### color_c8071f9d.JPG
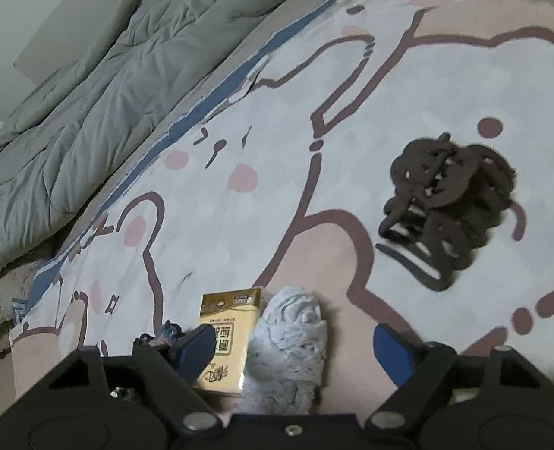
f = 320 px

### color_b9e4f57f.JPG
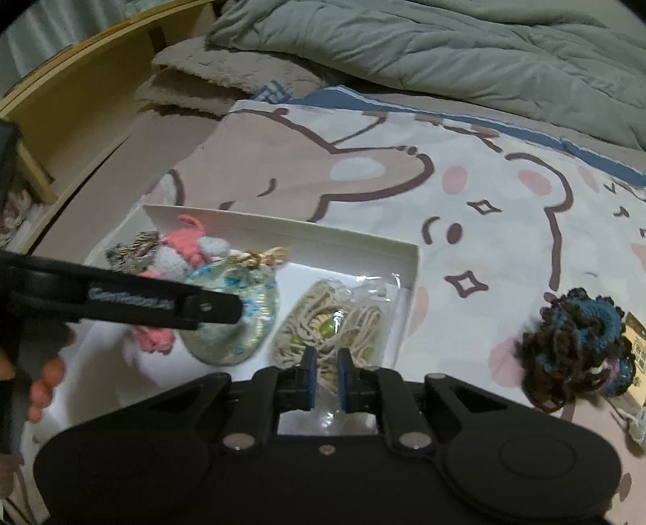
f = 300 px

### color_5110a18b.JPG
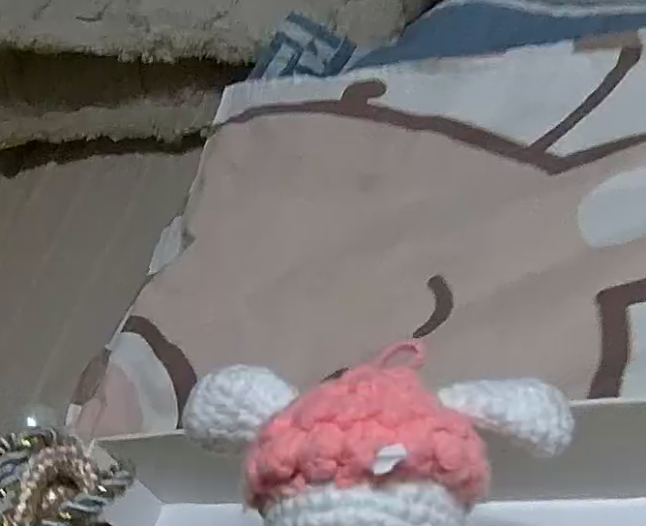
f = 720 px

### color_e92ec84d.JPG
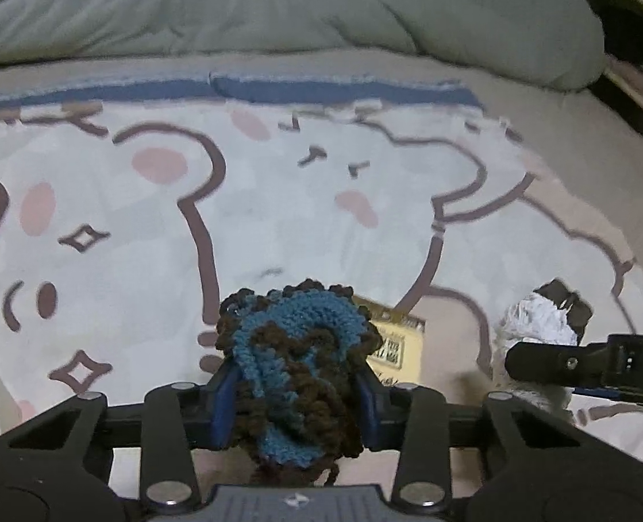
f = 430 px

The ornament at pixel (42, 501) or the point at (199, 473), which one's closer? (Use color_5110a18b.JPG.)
It's the ornament at pixel (42, 501).
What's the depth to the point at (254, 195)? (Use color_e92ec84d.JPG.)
Around 13.2 in.
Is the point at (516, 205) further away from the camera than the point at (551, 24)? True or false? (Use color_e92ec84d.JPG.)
false
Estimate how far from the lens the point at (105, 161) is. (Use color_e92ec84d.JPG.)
About 12.0 in.
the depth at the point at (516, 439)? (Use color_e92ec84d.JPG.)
2.9 in or so.
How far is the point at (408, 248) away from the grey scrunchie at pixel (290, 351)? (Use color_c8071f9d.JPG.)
About 3.6 in.
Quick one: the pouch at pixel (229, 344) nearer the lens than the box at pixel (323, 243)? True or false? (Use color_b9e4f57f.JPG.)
true
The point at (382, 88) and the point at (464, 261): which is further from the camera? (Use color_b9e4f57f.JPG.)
The point at (382, 88), I'd say.
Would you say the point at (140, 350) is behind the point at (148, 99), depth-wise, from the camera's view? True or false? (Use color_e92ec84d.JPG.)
false
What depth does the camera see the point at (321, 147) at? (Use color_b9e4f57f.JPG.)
Depth: 14.9 in.
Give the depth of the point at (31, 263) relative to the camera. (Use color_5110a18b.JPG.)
Close to 21.5 in.
